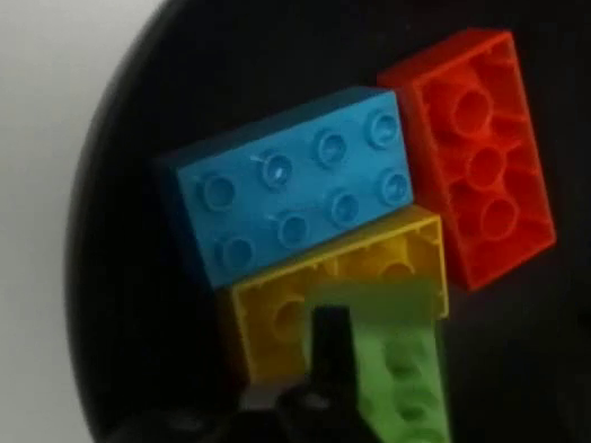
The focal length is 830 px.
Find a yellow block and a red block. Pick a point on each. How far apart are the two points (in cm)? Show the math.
Yellow block: at (272, 331), depth: about 18.4 cm
Red block: at (485, 160), depth: about 19.8 cm
Gap across the image: about 6.5 cm
Depth gap = 19.8 - 18.4 = 1.4 cm
Straight-line distance = sqrt(gap across the image^2 + depth gap^2) = sqrt(6.5^2 + 1.4^2) = 6.6 cm
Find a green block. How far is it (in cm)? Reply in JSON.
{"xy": [416, 390], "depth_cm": 16.9}
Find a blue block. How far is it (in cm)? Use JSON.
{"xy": [292, 187], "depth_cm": 17.9}
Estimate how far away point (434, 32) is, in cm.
19.2
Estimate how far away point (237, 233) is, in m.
0.175
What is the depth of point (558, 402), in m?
0.229
